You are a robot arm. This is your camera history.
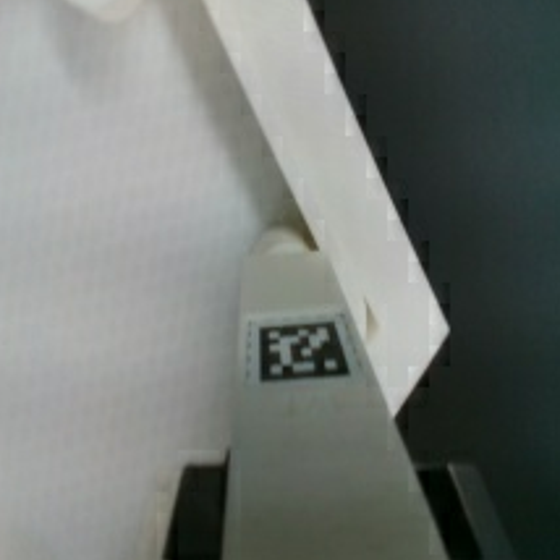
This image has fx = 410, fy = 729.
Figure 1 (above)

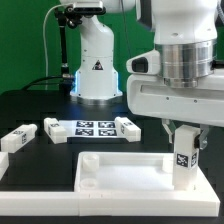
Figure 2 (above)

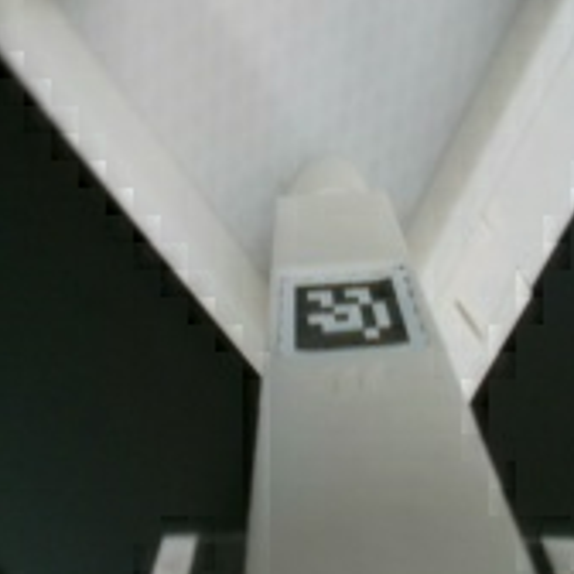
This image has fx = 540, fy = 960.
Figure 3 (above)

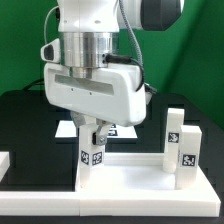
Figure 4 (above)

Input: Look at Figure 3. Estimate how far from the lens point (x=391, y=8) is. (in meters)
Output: 0.165 meters from the camera.
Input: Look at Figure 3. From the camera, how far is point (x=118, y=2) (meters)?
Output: It's 0.167 meters away.
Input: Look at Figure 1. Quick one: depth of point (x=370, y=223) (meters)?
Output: Point (x=370, y=223) sits about 0.154 meters away.
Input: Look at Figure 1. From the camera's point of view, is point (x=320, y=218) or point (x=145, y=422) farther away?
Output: My answer is point (x=145, y=422).
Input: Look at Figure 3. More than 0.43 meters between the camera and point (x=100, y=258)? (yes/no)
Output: No.
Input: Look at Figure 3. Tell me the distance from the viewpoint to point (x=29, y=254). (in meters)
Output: 0.187 meters, roughly.
